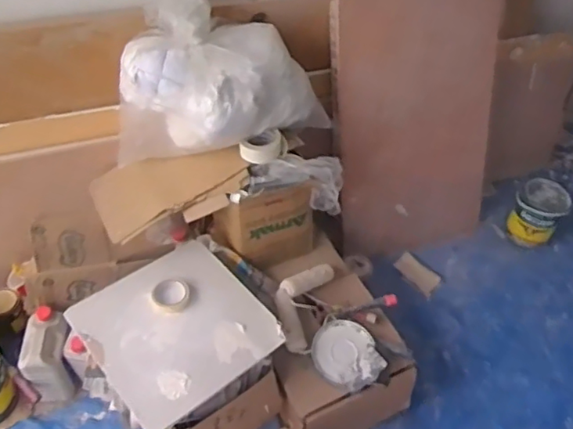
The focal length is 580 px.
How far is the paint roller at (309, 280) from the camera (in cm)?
165.2
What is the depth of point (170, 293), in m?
1.459
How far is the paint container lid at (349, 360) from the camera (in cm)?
151.9
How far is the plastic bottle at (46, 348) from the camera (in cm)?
158.3
